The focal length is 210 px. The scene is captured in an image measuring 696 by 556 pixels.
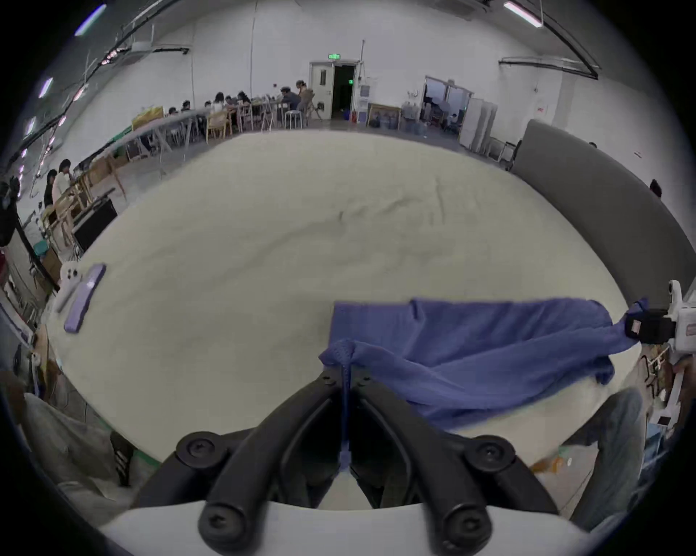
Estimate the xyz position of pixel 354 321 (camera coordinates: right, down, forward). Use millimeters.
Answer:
(7, 45, 215)

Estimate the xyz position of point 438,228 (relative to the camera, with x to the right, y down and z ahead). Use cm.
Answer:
(17.3, -9.7, 36.2)

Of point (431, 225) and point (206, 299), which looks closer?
point (206, 299)

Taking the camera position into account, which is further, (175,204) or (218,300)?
(175,204)

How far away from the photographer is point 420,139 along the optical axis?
4.572m

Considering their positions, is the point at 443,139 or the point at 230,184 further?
the point at 443,139

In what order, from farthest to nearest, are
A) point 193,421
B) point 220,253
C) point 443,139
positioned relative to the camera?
point 443,139, point 220,253, point 193,421

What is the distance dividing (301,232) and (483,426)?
1.130ft

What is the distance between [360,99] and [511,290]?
714.3cm

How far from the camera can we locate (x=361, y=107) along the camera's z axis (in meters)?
4.939

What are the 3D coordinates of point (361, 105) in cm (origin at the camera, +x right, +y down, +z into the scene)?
(42.5, -539.7, 488.3)

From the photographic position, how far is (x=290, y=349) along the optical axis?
191 mm

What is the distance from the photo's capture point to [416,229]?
0.351 metres

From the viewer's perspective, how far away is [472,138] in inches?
184.11

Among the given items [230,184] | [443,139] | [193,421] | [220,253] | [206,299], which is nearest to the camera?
[193,421]

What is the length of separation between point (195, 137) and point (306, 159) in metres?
5.974

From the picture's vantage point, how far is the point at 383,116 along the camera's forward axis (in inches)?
191.67

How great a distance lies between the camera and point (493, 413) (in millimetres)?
139

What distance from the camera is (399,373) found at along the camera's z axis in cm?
15.9

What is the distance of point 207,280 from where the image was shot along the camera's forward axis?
0.236 meters

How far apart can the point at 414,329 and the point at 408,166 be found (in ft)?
2.026

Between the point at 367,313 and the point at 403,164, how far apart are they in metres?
0.619

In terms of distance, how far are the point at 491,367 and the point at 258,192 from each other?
0.513 meters
